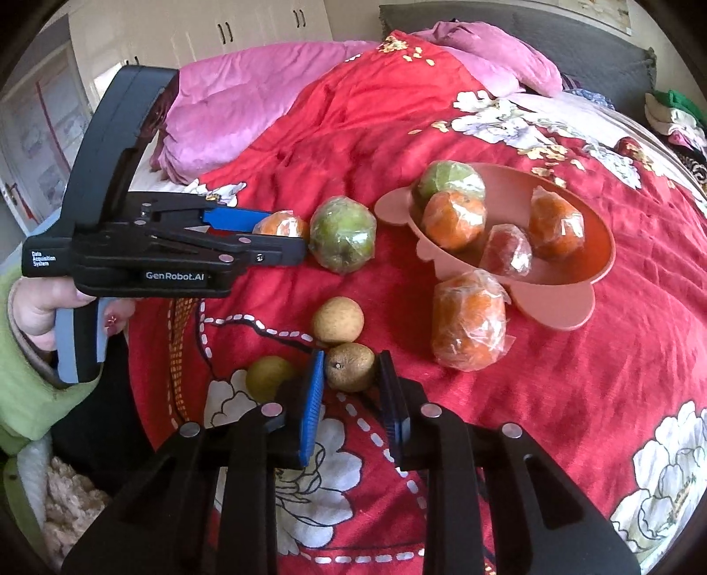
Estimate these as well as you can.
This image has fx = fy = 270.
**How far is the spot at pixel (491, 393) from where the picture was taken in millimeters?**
104 millimeters

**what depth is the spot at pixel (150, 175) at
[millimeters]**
512 millimeters

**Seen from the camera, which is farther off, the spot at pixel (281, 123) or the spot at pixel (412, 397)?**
The spot at pixel (281, 123)

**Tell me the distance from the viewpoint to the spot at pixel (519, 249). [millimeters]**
126 millimeters

